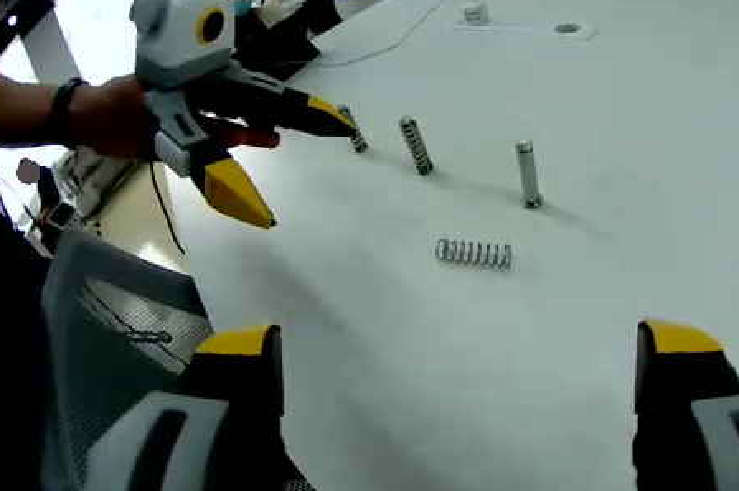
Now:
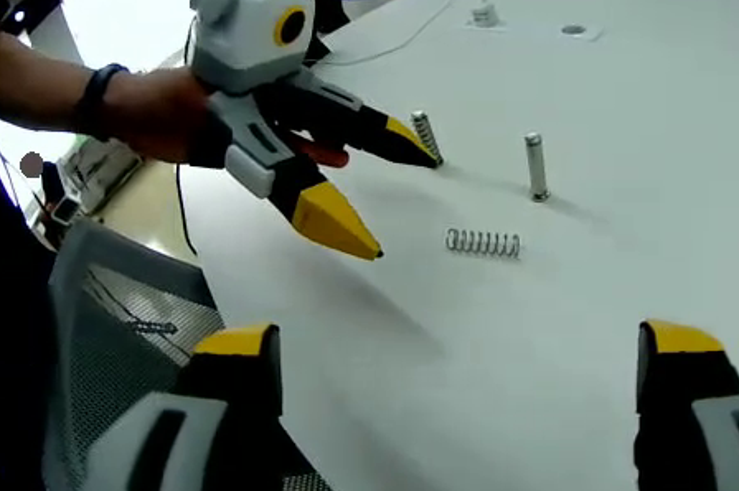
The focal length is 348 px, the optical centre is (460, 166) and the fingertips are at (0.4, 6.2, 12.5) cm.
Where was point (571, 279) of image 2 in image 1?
[564, 289]
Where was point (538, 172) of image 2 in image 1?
[530, 179]
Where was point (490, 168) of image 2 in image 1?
[480, 173]
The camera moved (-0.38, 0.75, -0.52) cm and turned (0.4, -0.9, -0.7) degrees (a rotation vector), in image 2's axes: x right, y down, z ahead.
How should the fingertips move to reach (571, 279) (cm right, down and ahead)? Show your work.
In image 1: (564, 289)
Lens distortion: too large to triangulate
Depth ≈ 21.1 cm
Right of the camera ≈ 7.3 cm
Down from the camera ≈ 7.4 cm
Offset = (right, down, depth) - fingertips = (7.3, 7.4, 21.1) - (0.4, 6.2, 12.5) = (6.9, 1.2, 8.6) cm
Between the fingers? no
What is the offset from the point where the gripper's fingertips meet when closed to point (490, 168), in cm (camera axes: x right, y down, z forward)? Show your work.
In image 1: (480, 173)
Lens distortion: small
Without the rotation = (480, 173) rotated by (-0.4, 0.9, 0.7) degrees = (485, 176)
Shift in y = 176 - 168 = 8 px, too small to triangulate
Depth ≈ 31.1 cm
Right of the camera = (x - centre x) × depth / focal length = (490 - 460) × 31.1 / 348 = 2.7 cm
Down from the camera = (y - centre y) × depth / focal length = (168 - 166) × 31.1 / 348 = 0.2 cm
Offset = (right, down, depth) - fingertips = (2.7, 0.2, 31.1) - (0.4, 6.2, 12.5) = (2.3, -6.0, 18.6) cm
Between the fingers? no
